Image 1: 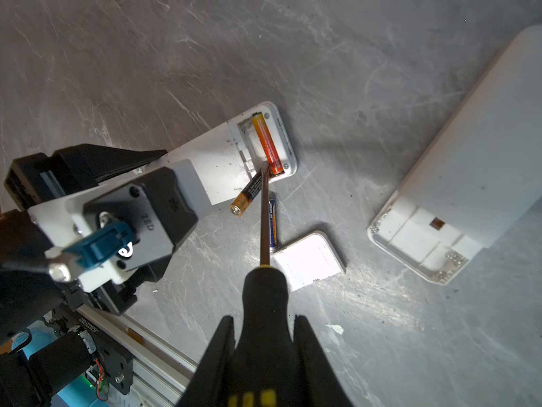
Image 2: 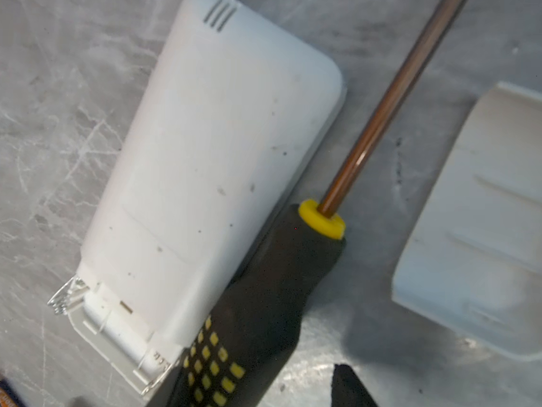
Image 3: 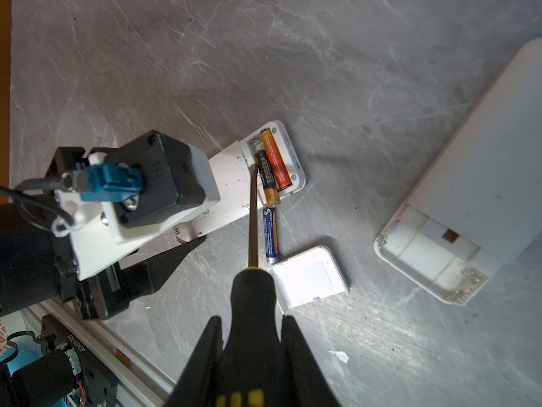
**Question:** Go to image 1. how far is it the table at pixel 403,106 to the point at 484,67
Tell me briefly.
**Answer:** About 1.6 in apart.

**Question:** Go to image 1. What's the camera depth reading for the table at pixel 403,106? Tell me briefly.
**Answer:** Close to 5.8 in.

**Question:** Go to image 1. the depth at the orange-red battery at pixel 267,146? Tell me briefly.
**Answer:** Close to 6.6 in.

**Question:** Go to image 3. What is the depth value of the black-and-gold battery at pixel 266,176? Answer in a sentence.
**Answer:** It's about 6.8 in away.

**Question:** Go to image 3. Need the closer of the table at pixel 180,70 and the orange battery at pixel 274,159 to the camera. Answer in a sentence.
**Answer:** The nearer one is the orange battery.

